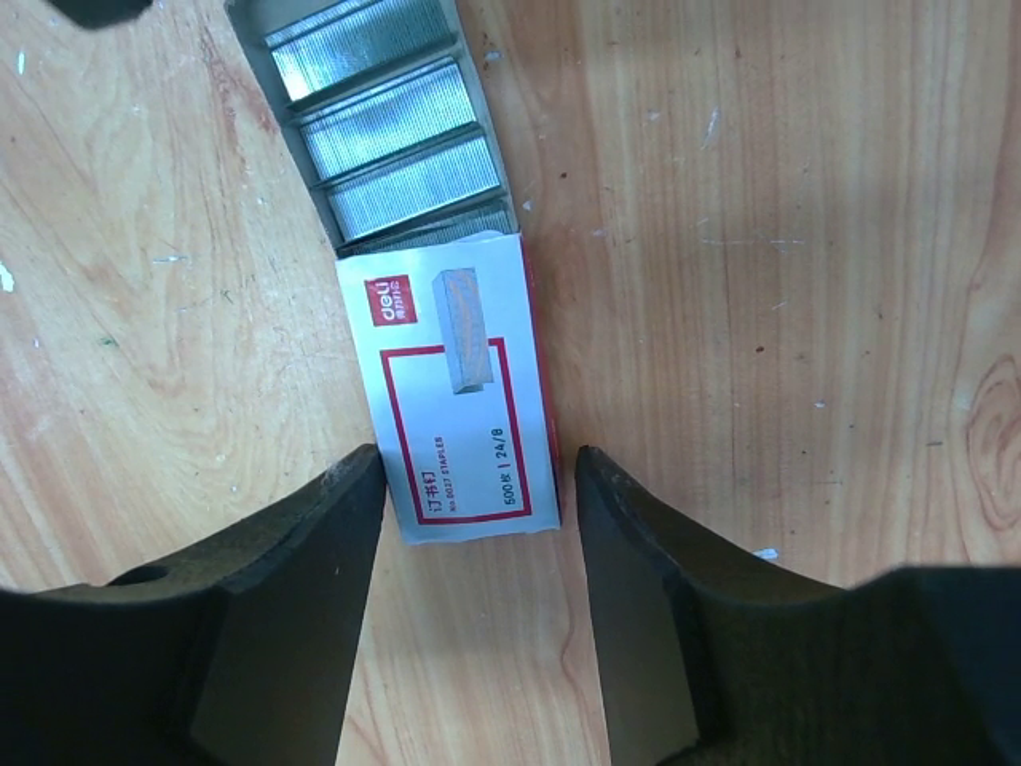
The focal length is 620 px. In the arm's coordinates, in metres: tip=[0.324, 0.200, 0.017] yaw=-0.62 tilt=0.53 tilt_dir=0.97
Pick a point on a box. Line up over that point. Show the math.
Box: at (437, 315)
Going straight down, the gripper lands at: (479, 460)
Error right in the image ~ -0.007 m
Error up in the image ~ 0.038 m
Image right, in the arm's axes = (cos(yaw), sin(yaw)) = (cos(-0.62), sin(-0.62)) = (0.814, -0.581)
Image up, in the arm's axes = (-sin(yaw), cos(yaw)) = (0.581, 0.814)
Move = error right * image right + error up * image up = -0.007 * (0.814, -0.581) + 0.038 * (0.581, 0.814) = (0.016, 0.035) m
Goal = tip + move = (0.324, 0.200) + (0.016, 0.035) = (0.340, 0.235) m
Distance to move = sqrt(0.016**2 + 0.035**2) = 0.038 m
Lined up already (within 0.02 m)? 0.038 >= 0.02, so no
